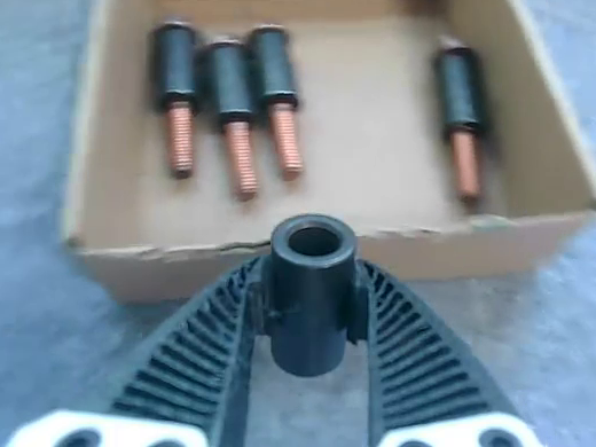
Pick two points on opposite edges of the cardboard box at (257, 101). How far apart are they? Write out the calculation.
True size ≈ 15.1 cm
Endpoints: (81, 101), (567, 102)
Size in the image = √((567 - 81)² + (102 - 101)²) = 486 px
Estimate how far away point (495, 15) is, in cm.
20.4
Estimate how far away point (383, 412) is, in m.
0.081
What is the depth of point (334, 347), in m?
0.123
